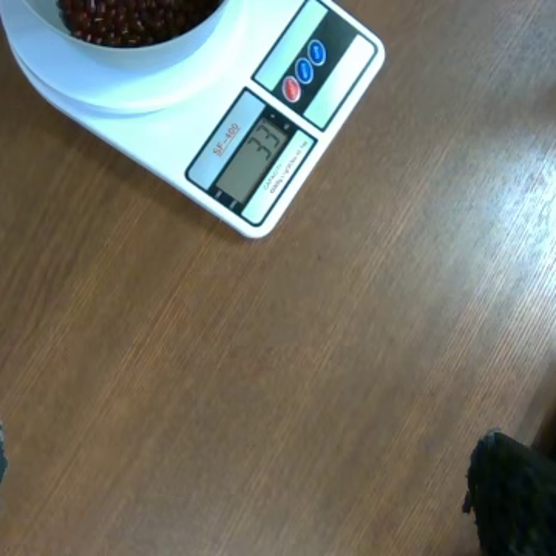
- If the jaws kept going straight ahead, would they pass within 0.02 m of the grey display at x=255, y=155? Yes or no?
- yes
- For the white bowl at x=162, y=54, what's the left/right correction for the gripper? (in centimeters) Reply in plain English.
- The lateral move that lines the hand up with the white bowl at x=162, y=54 is 4.1 cm to the left.
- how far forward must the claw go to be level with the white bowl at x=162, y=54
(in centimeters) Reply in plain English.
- The white bowl at x=162, y=54 lies ahead of the gripper tips, along the gripper axis, by 20.4 cm.
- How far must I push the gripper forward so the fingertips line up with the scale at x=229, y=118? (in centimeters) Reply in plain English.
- To be level with the scale at x=229, y=118, the gripper must still advance 24.6 cm.
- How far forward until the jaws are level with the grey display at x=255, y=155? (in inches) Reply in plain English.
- Only counting the approach direction, the grey display at x=255, y=155 is forward of the fingertip plane by 9.4 in.
